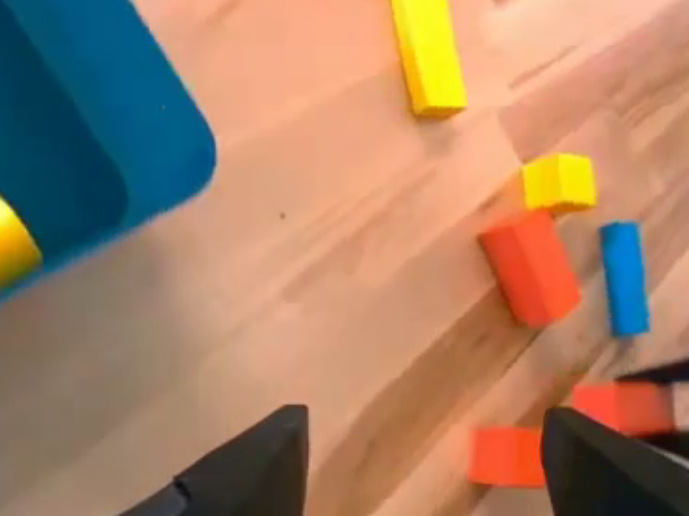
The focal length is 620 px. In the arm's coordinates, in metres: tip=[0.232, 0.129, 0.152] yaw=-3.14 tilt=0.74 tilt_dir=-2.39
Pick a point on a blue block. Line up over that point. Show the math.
Blue block: pixel (618, 233)
Going straight down, the gripper lands at: (174, 423)
Error right in the image ≈ 0.283 m
Error up in the image ≈ 0.124 m
Image right, in the arm's axes = (cos(yaw), sin(yaw)) = (cos(-3.14), sin(-3.14)) = (-1.000, -0.002)
Image up, in the arm's axes = (-sin(yaw), cos(yaw)) = (0.002, -1.000)
Move = error right · image right + error up · image up = 0.283 · (-1.000, -0.002) + 0.124 · (0.002, -1.000) = (-0.283, -0.125) m
Target = tip + move = (0.232, 0.129) + (-0.283, -0.125) = (-0.051, 0.004) m
Length of the move = √((-0.283)² + (-0.125)²) = 0.309 m
Already lined up (within 0.02 m)? 0.309 ≥ 0.02, so no
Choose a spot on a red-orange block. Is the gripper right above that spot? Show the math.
Red-orange block: pixel (521, 242)
Going straight down, the gripper lands at: (174, 423)
Error right in the image ≈ 0.174 m
Error up in the image ≈ 0.097 m
Image right, in the arm's axes = (cos(yaw), sin(yaw)) = (cos(-3.14), sin(-3.14)) = (-1.000, -0.002)
Image up, in the arm's axes = (-sin(yaw), cos(yaw)) = (0.002, -1.000)
Move = error right · image right + error up · image up = 0.174 · (-1.000, -0.002) + 0.097 · (0.002, -1.000) = (-0.174, -0.097) m
Target = tip + move = (0.232, 0.129) + (-0.174, -0.097) = (0.058, 0.032) m
Length of the move = √((-0.174)² + (-0.097)²) = 0.199 m
Lined up (within 0.02 m)? 0.199 ≥ 0.02, so no
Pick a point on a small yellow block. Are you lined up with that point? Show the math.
Small yellow block: pixel (559, 174)
Going straight down, the gripper lands at: (174, 423)
Error right in the image ≈ 0.207 m
Error up in the image ≈ 0.143 m
Image right, in the arm's axes = (cos(yaw), sin(yaw)) = (cos(-3.14), sin(-3.14)) = (-1.000, -0.002)
Image up, in the arm's axes = (-sin(yaw), cos(yaw)) = (0.002, -1.000)
Move = error right · image right + error up · image up = 0.207 · (-1.000, -0.002) + 0.143 · (0.002, -1.000) = (-0.207, -0.143) m
Target = tip + move = (0.232, 0.129) + (-0.207, -0.143) = (0.025, -0.014) m
Length of the move = √((-0.207)² + (-0.143)²) = 0.252 m
Lined up (within 0.02 m)? 0.252 ≥ 0.02, so no
